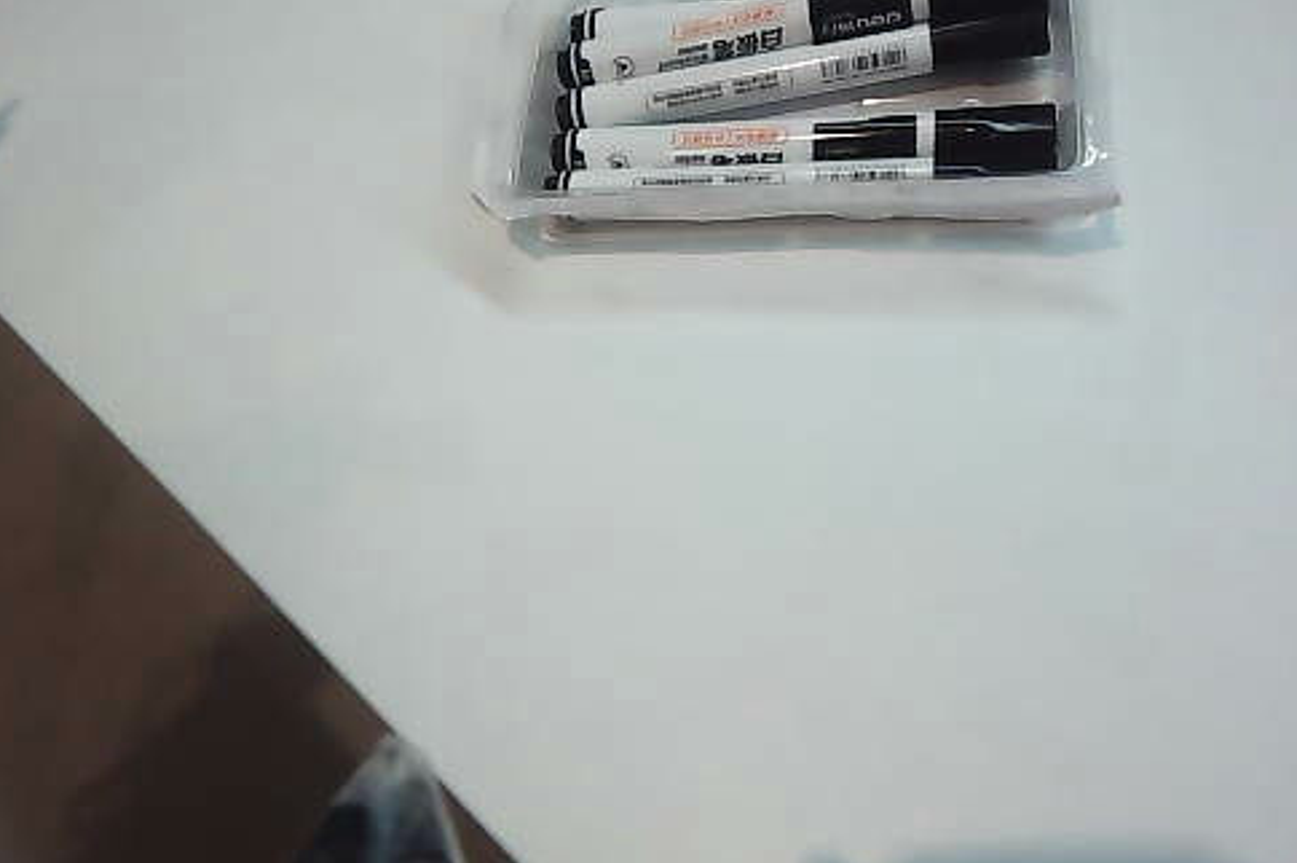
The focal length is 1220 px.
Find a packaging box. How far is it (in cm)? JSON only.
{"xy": [539, 172], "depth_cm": 37.2}
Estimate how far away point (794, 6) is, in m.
0.36
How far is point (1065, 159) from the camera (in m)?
0.33
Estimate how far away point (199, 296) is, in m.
0.41
